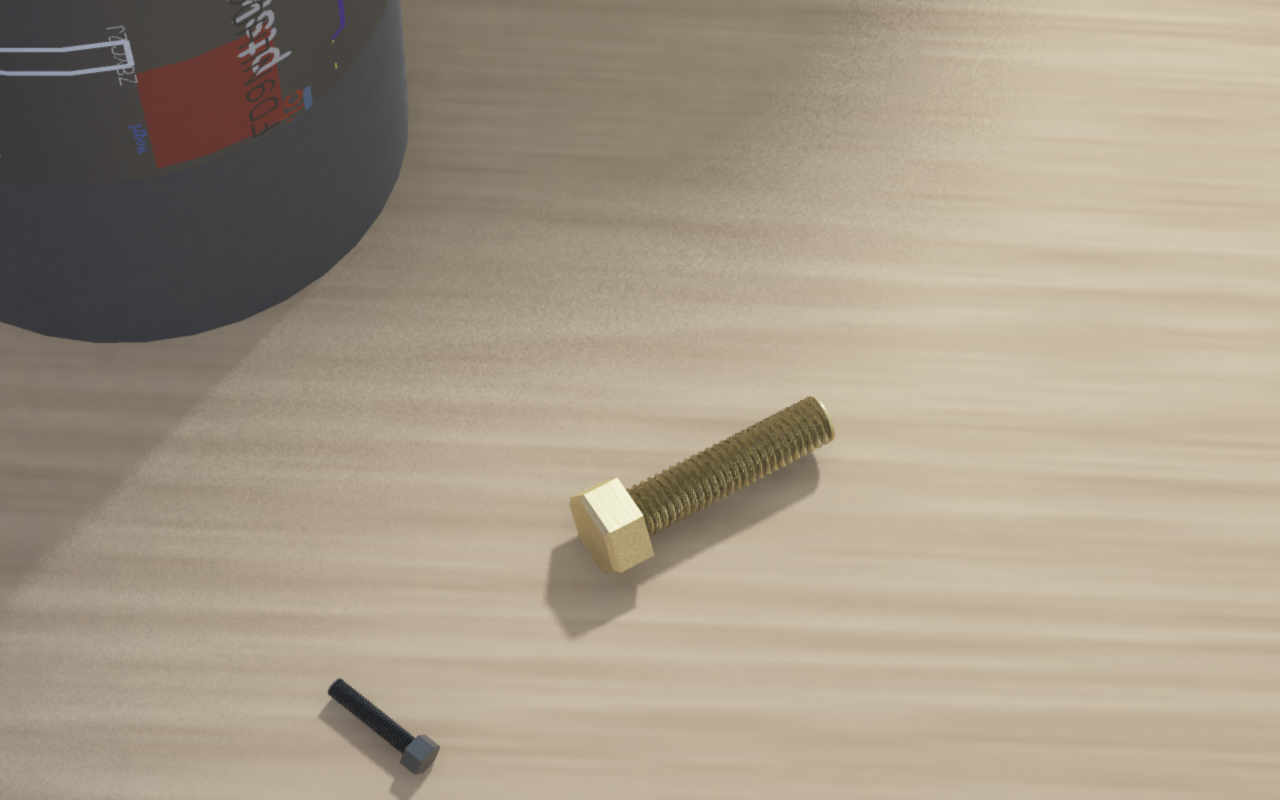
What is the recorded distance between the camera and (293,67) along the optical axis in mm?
295

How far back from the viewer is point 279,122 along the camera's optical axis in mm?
301

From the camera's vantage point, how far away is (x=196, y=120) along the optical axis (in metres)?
0.29

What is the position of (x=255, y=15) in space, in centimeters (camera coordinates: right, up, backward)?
(-5.1, 5.1, -28.1)

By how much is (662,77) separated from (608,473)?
79mm

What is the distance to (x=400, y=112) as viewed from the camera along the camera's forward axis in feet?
1.12

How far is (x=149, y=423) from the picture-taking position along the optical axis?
0.32 m

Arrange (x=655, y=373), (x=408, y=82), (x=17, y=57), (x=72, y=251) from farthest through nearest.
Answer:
(x=408, y=82), (x=655, y=373), (x=72, y=251), (x=17, y=57)

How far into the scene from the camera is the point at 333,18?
0.972ft

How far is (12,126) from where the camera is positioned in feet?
0.93

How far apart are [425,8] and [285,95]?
7.6 centimetres

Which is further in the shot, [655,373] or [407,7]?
[407,7]

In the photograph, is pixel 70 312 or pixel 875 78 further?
pixel 875 78

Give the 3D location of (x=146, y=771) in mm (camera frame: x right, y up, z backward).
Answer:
(-68, -51, -292)

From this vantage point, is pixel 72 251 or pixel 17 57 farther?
pixel 72 251

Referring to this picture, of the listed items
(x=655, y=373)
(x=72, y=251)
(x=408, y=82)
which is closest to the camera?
(x=72, y=251)

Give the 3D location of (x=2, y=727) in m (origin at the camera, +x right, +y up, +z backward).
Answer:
(-0.089, -0.046, -0.294)

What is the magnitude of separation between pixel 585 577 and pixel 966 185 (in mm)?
98

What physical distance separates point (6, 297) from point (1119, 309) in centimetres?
17.5

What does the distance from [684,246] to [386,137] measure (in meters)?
0.05

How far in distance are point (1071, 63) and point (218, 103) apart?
0.511 ft

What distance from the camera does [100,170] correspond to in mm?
293

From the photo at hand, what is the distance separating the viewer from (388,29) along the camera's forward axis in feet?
1.05
